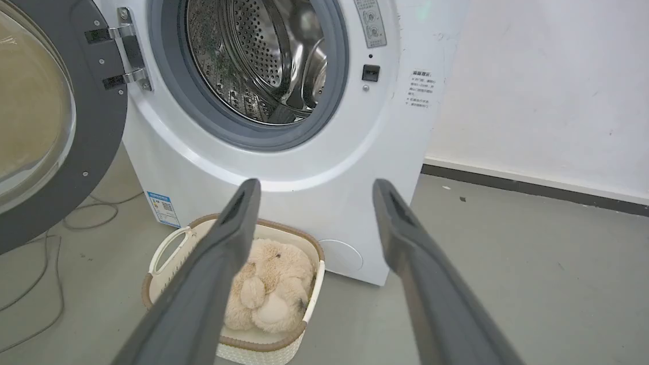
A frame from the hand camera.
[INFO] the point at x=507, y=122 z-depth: 85.8 centimetres
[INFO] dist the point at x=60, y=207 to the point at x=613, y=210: 146.2 centimetres
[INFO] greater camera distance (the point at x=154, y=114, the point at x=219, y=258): the point at x=154, y=114
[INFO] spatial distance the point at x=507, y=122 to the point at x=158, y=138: 94.5 centimetres
